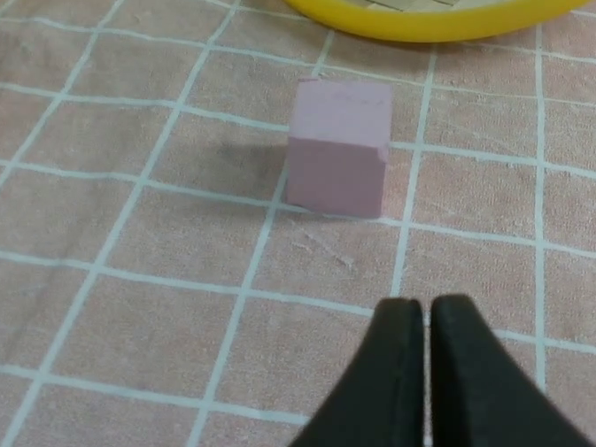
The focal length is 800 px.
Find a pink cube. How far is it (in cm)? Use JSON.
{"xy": [341, 113], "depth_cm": 27.7}
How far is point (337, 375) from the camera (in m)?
0.243
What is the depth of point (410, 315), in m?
0.107
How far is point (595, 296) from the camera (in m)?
0.273
